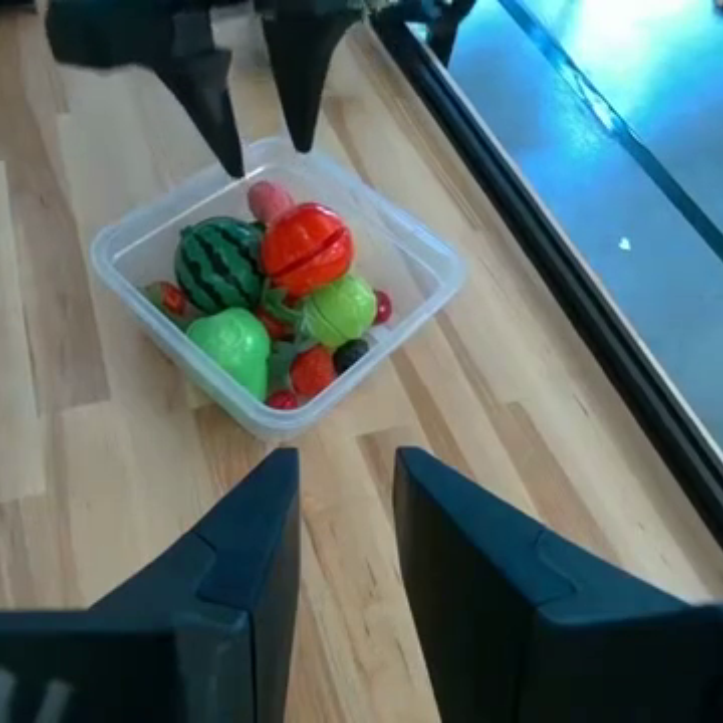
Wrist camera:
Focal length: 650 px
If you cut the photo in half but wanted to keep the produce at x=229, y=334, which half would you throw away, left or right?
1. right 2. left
1
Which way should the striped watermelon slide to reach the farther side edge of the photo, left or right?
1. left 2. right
2
